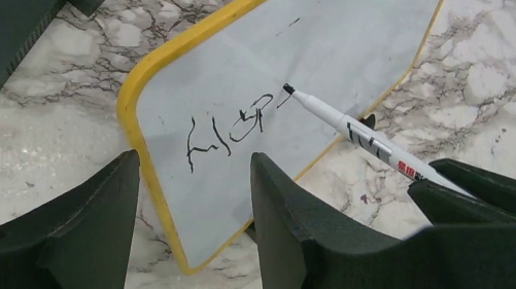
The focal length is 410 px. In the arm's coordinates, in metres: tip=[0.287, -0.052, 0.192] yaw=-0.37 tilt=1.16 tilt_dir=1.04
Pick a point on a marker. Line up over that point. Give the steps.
Marker: at (375, 142)
Going straight down, the gripper lands at: (168, 172)
Error right in the image ≈ 0.094 m
Error up in the image ≈ 0.015 m
Image right, in the arm's axes = (cos(yaw), sin(yaw)) = (cos(-0.37), sin(-0.37)) = (0.932, -0.362)
Image up, in the arm's axes = (-sin(yaw), cos(yaw)) = (0.362, 0.932)
Move = error right · image right + error up · image up = 0.094 · (0.932, -0.362) + 0.015 · (0.362, 0.932) = (0.093, -0.020) m
Goal = tip + move = (0.287, -0.052) + (0.093, -0.020) = (0.380, -0.072) m
Length of the move = √(0.093² + (-0.020)²) = 0.095 m
Already lined up (within 0.02 m)? 0.095 ≥ 0.02, so no
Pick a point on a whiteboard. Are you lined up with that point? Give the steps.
Whiteboard: at (203, 105)
Going straight down, the gripper lands at: (168, 172)
Error right in the image ≈ 0.010 m
Error up in the image ≈ 0.027 m
Image right, in the arm's axes = (cos(yaw), sin(yaw)) = (cos(-0.37), sin(-0.37)) = (0.932, -0.362)
Image up, in the arm's axes = (-sin(yaw), cos(yaw)) = (0.362, 0.932)
Move = error right · image right + error up · image up = 0.010 · (0.932, -0.362) + 0.027 · (0.362, 0.932) = (0.019, 0.022) m
Goal = tip + move = (0.287, -0.052) + (0.019, 0.022) = (0.306, -0.030) m
Length of the move = √(0.019² + 0.022²) = 0.029 m
Lined up (within 0.02 m)? 0.029 ≥ 0.02, so no
